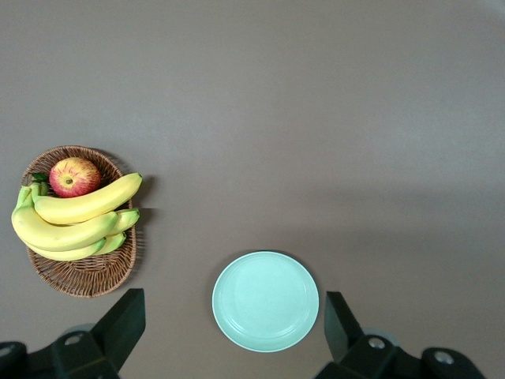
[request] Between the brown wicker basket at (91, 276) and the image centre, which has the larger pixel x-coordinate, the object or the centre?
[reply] The centre
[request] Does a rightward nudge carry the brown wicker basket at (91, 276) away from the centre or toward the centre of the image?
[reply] Toward the centre
